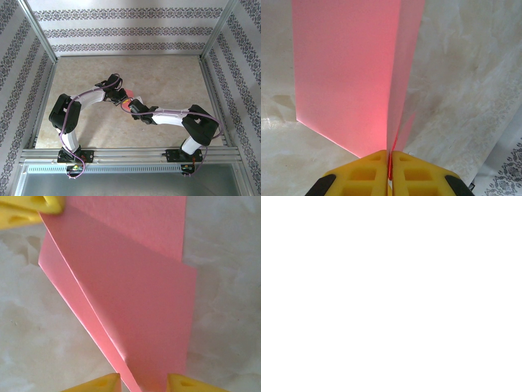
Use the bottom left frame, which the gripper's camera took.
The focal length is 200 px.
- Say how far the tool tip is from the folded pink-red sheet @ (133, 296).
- approximately 4.9 centimetres
